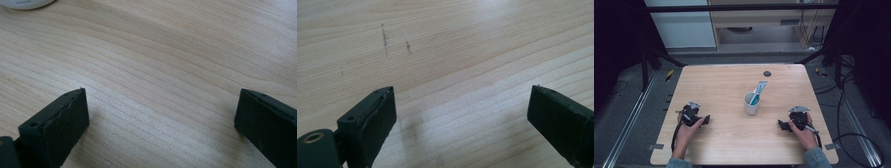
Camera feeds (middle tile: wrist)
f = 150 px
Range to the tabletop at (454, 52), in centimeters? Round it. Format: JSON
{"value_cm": 14}
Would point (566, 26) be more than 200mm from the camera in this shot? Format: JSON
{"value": false}
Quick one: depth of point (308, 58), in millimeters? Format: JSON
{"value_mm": 147}
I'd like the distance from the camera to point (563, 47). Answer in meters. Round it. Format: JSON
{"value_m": 0.13}
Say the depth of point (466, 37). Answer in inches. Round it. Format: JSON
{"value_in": 6}
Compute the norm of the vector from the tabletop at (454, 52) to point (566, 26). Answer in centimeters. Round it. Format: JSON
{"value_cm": 11}
